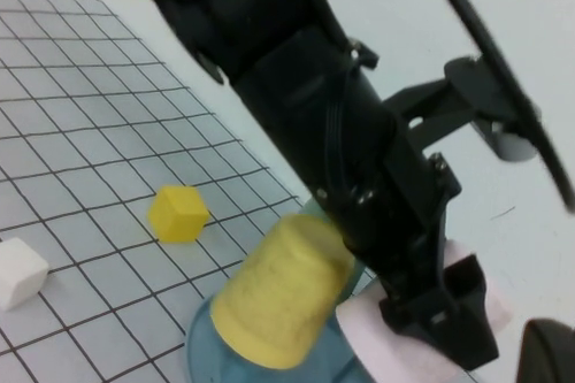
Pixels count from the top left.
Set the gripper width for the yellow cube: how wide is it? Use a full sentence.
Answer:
The width of the yellow cube is 2 in.
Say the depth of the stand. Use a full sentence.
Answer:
The stand sits 18 in from the camera.
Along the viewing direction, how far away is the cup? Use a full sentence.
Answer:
The camera is separated from the cup by 14 in.
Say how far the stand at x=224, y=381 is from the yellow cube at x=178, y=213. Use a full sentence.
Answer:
Between the stand and the yellow cube, the distance is 5 in.
